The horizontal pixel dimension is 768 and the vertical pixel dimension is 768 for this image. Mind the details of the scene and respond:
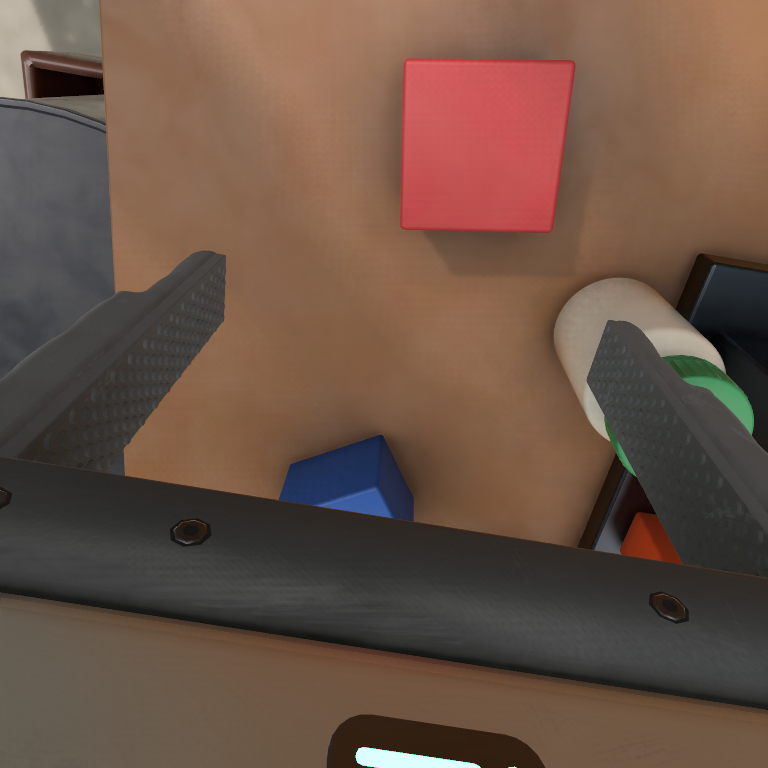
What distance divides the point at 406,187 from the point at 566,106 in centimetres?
6.3

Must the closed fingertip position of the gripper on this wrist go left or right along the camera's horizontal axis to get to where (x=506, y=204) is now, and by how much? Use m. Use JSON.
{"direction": "right", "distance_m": 0.037}

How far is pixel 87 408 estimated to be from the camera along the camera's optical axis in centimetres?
11.6

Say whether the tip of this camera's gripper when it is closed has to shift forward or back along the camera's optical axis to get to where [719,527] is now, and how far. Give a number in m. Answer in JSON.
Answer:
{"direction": "back", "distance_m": 0.083}

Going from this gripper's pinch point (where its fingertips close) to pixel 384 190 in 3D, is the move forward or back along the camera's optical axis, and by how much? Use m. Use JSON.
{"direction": "forward", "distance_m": 0.073}

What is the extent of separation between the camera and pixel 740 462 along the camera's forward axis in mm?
129

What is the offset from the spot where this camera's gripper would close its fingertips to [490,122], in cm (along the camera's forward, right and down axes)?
(1.1, 2.9, -7.2)

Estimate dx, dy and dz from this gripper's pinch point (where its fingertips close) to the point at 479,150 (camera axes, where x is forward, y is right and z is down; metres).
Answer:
(0.016, 0.026, -0.064)

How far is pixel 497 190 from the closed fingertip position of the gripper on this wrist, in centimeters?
6.5

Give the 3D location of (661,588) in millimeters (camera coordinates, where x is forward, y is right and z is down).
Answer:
(76, 35, 26)

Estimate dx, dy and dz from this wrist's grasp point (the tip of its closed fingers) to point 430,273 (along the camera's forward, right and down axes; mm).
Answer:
(90, 13, -32)

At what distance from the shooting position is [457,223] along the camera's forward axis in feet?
0.773

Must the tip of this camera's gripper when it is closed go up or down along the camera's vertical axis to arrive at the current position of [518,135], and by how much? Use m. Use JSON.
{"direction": "up", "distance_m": 0.068}

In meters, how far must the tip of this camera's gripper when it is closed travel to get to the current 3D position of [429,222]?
0.051

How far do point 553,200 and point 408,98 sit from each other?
66mm

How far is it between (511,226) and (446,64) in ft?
0.205

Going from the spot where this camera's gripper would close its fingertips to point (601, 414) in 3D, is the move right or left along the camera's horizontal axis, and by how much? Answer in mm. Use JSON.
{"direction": "right", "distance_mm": 78}

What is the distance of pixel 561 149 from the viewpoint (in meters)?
0.221

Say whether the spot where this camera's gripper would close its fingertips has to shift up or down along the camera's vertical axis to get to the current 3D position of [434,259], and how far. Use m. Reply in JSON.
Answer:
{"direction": "up", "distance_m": 0.038}

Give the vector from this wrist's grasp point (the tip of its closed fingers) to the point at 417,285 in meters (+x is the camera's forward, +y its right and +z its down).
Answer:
(0.093, 0.007, -0.027)
